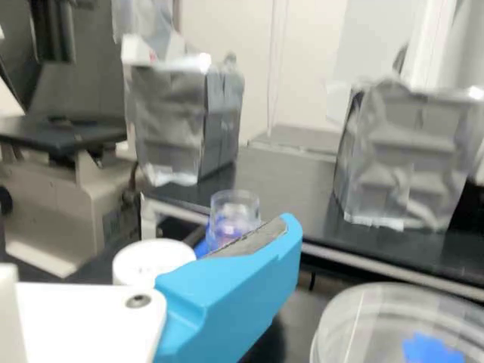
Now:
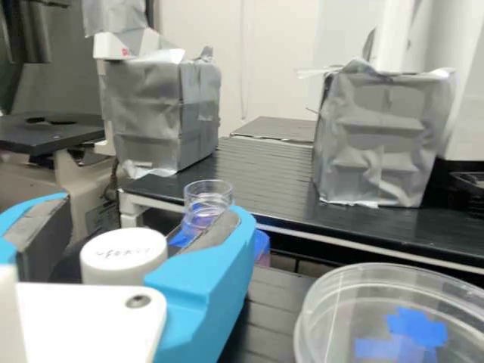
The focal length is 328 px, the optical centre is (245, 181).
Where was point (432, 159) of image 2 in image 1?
[463, 182]
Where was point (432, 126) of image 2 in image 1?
[464, 148]
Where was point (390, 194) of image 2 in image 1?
[417, 215]
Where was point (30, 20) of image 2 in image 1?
[58, 20]
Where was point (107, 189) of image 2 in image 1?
[126, 192]
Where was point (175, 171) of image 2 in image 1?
[195, 180]
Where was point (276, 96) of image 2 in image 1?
[292, 102]
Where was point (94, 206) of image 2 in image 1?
[111, 208]
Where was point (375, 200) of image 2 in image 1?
[401, 220]
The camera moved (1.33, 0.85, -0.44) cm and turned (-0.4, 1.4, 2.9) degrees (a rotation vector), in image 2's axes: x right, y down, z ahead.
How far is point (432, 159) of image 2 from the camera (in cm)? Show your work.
In image 1: (463, 182)
Lens distortion: small
With the camera's turn undone = (463, 182) rotated by (0.4, -1.4, -2.9) degrees = (451, 169)
Disparity in x = 451 - 432 = 19 px
Pixels from centre = 451 - 245 = 206 px
Depth = (focal length · move right - pixels from centre · move ahead) / disparity = (328 · 1.33 - 206 · (-0.44)) / 19 = (436.24 - (-90.64)) / 19 = 526.88 / 19 = 27.7 cm
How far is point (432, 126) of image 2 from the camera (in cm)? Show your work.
In image 1: (464, 148)
Lens distortion: small
With the camera's turn undone = (464, 148) rotated by (0.4, -1.4, -2.9) degrees = (451, 136)
Disparity in x = 451 - 432 = 19 px
Pixels from centre = 451 - 245 = 206 px
Depth = (focal length · move right - pixels from centre · move ahead) / disparity = (328 · 1.33 - 206 · (-0.44)) / 19 = (436.24 - (-90.64)) / 19 = 526.88 / 19 = 27.7 cm
